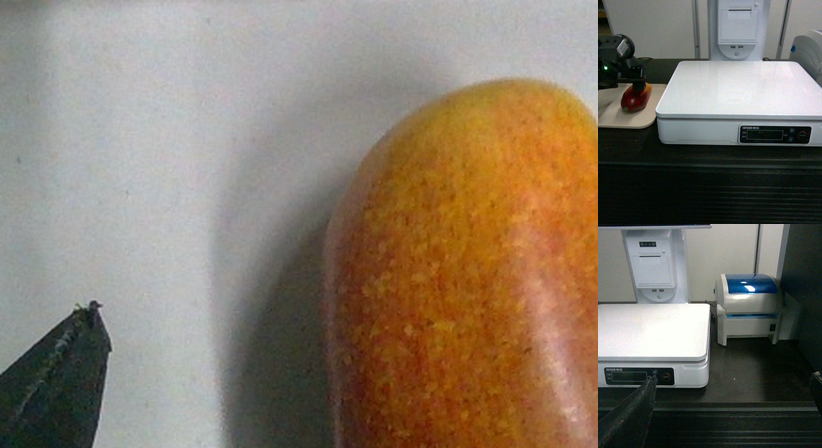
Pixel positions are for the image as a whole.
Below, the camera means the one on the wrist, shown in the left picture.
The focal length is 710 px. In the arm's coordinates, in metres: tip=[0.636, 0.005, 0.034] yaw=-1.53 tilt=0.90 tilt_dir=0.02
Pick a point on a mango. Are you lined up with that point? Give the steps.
Mango: pixel (509, 337)
Spot straight below the gripper: (397, 333)
Offset right in the picture ≈ 0.014 m
Offset up in the picture ≈ -0.002 m
Picture right, in the arm's axes = (cos(yaw), sin(yaw)) = (cos(-1.53), sin(-1.53)) = (0.041, -0.999)
Picture up, in the arm's axes = (-sin(yaw), cos(yaw)) = (0.999, 0.041)
Move = offset right · picture right + offset up · picture up = 0.014 · (0.041, -0.999) + (-0.002) · (0.999, 0.041) = (-0.001, -0.014) m
New position = tip + move = (0.636, 0.005) + (-0.001, -0.014) = (0.635, -0.009) m
Distance to move = √((-0.001)² + (-0.014)²) = 0.014 m
Lined up (within 0.02 m)? 0.014 < 0.02, so yes
